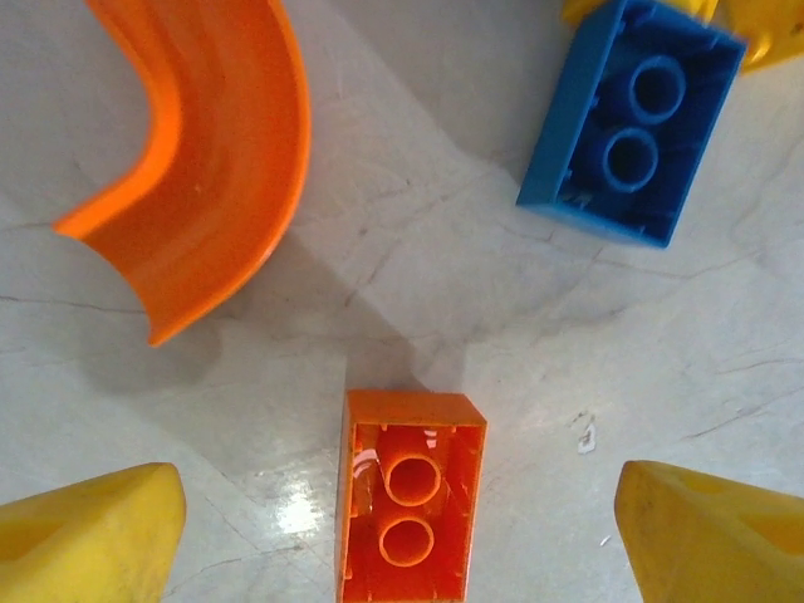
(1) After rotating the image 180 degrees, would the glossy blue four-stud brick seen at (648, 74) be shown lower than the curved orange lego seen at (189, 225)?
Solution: yes
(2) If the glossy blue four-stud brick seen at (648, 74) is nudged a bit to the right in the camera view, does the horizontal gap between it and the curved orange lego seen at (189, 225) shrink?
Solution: no
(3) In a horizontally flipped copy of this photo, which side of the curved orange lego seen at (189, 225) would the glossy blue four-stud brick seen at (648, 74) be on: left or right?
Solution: left
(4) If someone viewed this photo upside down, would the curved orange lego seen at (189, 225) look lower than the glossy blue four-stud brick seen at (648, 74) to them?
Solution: no
